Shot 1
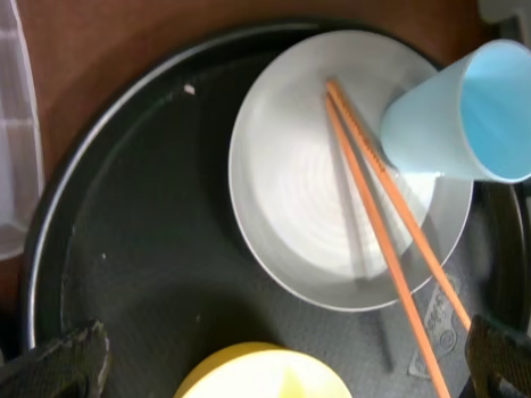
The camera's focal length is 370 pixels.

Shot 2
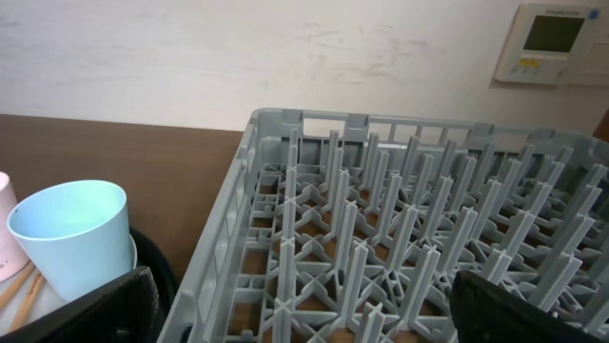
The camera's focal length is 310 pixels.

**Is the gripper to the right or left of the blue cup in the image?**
right

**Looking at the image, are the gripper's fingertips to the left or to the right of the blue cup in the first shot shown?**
left

